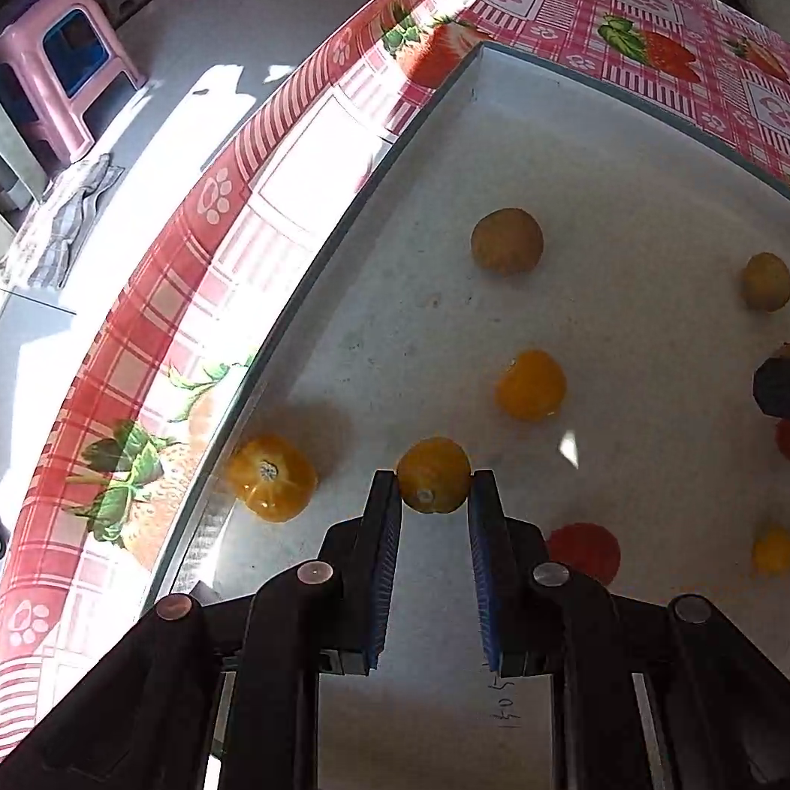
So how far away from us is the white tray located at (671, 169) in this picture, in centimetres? 19.8
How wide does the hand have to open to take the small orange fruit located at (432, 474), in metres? 0.019
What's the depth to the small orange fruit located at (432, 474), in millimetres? 111
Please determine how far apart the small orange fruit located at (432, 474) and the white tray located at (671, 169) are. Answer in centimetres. 19.5
